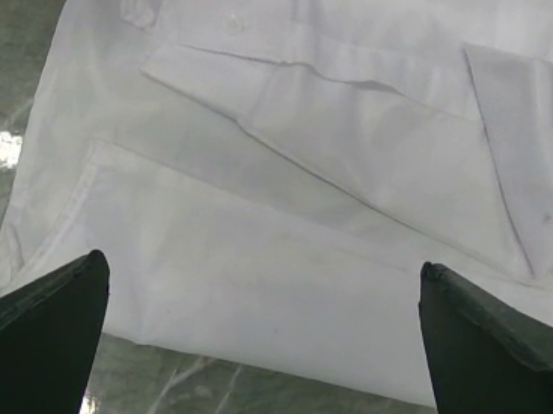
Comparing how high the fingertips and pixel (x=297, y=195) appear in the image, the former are lower.
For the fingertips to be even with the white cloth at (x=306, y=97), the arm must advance 0.159 meters.
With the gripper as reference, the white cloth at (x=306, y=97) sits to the right.
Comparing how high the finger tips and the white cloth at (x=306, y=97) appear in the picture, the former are lower.
